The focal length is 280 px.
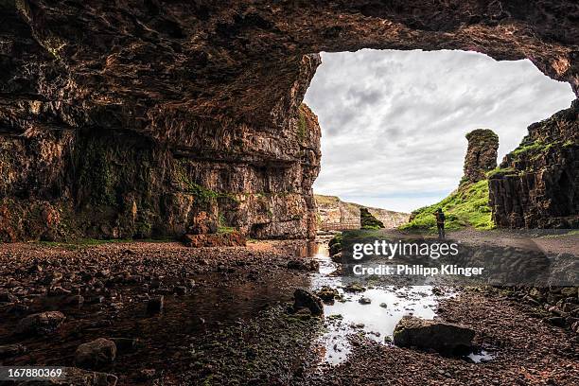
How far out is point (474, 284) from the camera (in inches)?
546

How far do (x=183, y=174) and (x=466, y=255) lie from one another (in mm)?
30241

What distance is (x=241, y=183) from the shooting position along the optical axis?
4209cm

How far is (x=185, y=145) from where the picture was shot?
32.2 m

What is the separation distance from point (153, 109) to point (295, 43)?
49.3ft

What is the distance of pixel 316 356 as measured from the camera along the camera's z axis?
6273mm

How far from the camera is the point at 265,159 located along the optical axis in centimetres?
4309

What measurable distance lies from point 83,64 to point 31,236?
534 inches

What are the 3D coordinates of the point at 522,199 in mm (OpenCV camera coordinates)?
(14143, 373, 16969)

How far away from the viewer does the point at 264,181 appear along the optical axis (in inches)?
1844

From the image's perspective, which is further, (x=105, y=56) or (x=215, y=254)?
(x=215, y=254)

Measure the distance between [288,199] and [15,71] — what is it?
37.7m

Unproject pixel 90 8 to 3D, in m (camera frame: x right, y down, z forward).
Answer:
(-7.66, -7.08, 10.77)

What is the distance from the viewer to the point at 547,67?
1562cm

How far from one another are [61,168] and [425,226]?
109ft

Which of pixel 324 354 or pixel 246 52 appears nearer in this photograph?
pixel 324 354

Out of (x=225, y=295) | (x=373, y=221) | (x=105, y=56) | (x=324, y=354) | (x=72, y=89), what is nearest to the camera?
(x=324, y=354)

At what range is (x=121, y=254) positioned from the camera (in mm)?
18797

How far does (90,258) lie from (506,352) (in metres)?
19.1

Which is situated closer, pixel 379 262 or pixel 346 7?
pixel 346 7

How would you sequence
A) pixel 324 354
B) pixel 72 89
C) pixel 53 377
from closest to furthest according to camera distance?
pixel 53 377, pixel 324 354, pixel 72 89

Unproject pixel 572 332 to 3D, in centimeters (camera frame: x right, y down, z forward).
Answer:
(766, 377, 757)

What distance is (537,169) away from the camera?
52.0ft
